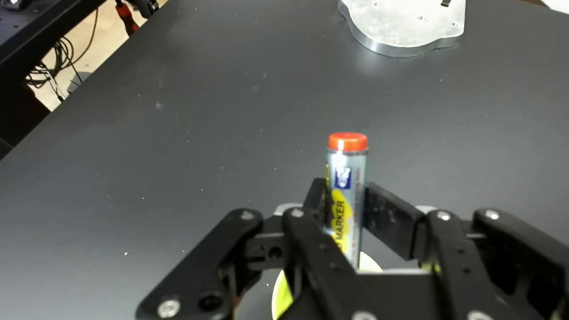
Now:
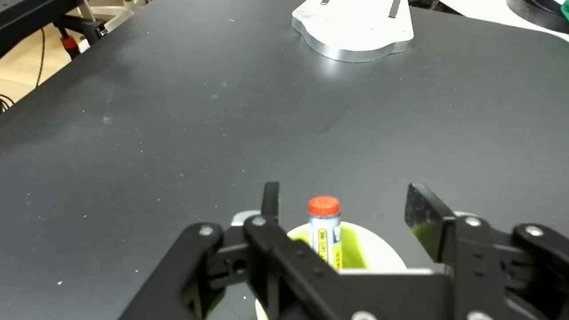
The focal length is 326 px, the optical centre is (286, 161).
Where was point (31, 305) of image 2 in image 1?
[105, 268]
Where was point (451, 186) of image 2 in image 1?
[467, 202]
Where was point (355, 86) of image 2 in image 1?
[392, 85]
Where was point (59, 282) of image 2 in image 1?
[125, 252]
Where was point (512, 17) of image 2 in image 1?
out of view
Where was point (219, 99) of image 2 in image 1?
[259, 91]
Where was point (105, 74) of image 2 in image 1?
[157, 56]
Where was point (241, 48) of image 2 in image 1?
[284, 33]
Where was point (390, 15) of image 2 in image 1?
[443, 2]
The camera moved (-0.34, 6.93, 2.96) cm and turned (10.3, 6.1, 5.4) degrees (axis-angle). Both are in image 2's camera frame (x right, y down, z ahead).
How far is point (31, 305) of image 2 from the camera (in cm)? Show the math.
Match in image 1: (105, 268)
Lens distortion: small
Corrected for the turn = (105, 268) rotated by (-10.3, -6.1, -5.4) degrees = (53, 370)
Disparity in y = 370 − 305 = 65 px
Pixels from centre = 370 − 161 = 209 px
Depth = (focal length × move down − pixels from centre × move ahead) / disparity = (326 × 6.93 − 209 × 2.96) / 65 = (2259.18 − 618.64) / 65 = 1640.54 / 65 = 25.2 cm
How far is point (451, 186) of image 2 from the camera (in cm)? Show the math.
Match in image 1: (467, 202)
Lens distortion: small
Corrected for the turn = (467, 202) rotated by (-10.3, -6.1, -5.4) degrees = (435, 244)
Disparity in y = 244 − 186 = 58 px
Pixels from centre = 244 − 161 = 83 px
Depth = (focal length × move down − pixels from centre × move ahead) / disparity = (326 × 6.93 − 83 × 2.96) / 58 = (2259.18 − 245.68) / 58 = 2013.5 / 58 = 34.7 cm
